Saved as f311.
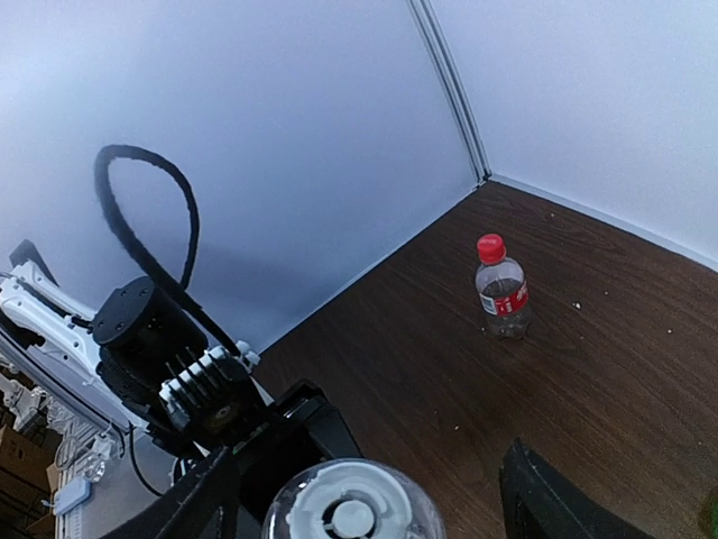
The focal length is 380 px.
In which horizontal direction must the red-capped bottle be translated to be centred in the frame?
left
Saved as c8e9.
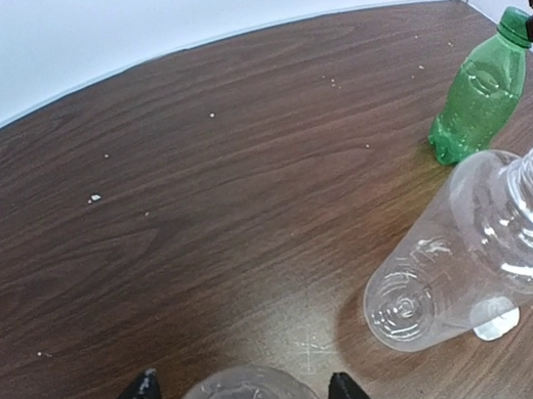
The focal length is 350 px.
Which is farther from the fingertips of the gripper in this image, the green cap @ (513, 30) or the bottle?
green cap
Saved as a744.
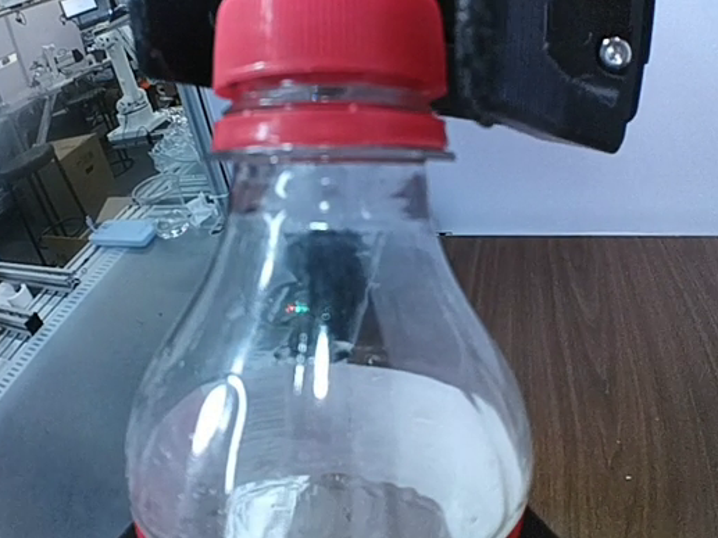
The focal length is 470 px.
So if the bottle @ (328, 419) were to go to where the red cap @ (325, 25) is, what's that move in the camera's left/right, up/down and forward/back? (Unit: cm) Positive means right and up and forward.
[+0.0, +4.9, -0.3]
